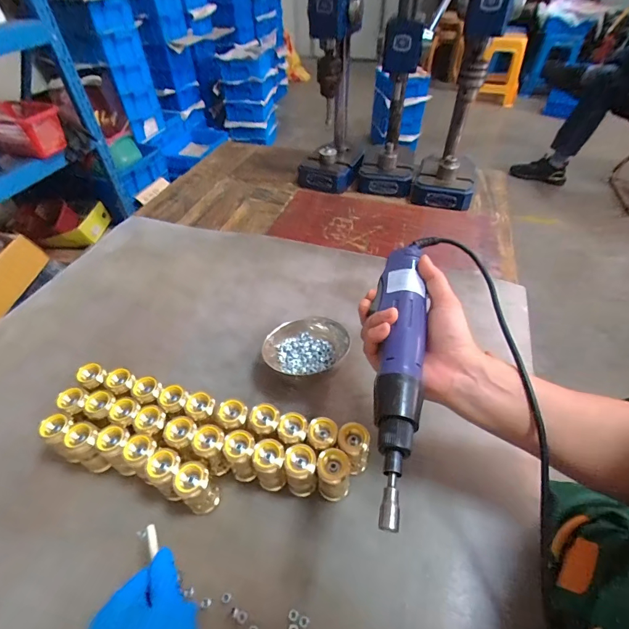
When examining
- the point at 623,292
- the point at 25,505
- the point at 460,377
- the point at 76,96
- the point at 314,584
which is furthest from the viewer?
the point at 623,292

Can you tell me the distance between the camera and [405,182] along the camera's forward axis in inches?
30.93

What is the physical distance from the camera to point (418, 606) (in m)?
0.316

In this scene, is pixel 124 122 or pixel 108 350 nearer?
pixel 108 350

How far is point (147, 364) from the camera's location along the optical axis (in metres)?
0.493

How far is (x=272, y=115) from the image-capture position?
203.3 cm

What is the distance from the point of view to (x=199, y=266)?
0.617 metres

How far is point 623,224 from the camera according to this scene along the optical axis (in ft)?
5.261

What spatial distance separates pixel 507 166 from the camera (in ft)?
6.527

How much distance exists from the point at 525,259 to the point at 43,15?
170.6 cm

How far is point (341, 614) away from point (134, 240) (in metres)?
0.644

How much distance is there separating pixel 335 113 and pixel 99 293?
61.3 centimetres

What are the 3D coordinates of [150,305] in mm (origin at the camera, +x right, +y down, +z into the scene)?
(-257, -14, 567)

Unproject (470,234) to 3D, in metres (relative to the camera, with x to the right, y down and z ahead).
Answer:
(0.293, -0.151, 0.680)

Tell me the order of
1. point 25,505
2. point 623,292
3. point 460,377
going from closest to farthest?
point 460,377, point 25,505, point 623,292

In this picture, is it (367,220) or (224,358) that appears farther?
(367,220)

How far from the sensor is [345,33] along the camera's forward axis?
2.286 ft

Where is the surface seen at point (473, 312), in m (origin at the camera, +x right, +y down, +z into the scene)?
(0.236, -0.003, 0.538)

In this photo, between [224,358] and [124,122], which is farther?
[124,122]

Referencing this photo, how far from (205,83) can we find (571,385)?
2.129 m

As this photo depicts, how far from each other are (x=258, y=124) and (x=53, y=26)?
3.527ft

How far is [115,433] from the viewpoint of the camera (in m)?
0.371

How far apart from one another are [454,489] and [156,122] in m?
1.815
